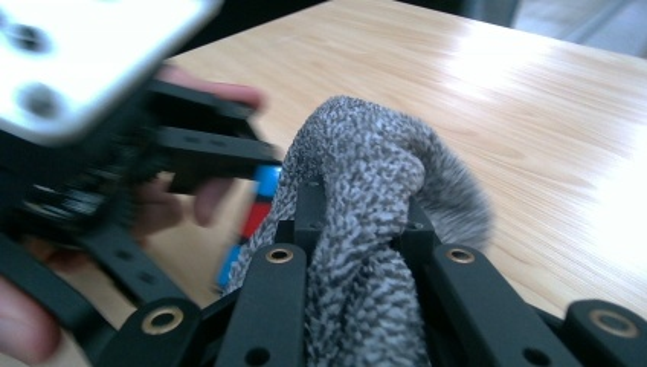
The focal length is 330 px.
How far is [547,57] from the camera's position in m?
0.383

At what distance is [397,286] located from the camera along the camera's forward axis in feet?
0.223

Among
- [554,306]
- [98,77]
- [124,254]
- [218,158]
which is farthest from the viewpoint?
[554,306]

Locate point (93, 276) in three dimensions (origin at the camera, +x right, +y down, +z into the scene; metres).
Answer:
(-0.147, 0.059, 0.212)

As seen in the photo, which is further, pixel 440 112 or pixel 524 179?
pixel 440 112

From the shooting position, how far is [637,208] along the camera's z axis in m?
0.223

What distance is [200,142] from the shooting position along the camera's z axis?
133mm

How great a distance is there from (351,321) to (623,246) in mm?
226

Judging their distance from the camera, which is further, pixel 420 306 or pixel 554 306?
pixel 554 306

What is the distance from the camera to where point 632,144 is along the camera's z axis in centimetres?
26.9

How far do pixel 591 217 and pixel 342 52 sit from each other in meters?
0.321

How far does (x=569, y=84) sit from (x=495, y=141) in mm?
138

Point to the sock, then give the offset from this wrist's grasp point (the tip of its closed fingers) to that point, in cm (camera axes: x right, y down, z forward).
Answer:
(366,201), offset (0.1, -0.4, -3.6)

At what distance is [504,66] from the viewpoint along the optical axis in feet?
1.226

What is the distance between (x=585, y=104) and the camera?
31.1 centimetres

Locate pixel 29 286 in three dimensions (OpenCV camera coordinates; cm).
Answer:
(-8.0, 2.8, 9.0)

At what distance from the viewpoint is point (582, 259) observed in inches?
7.84

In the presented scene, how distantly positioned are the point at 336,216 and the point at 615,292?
7.84 inches
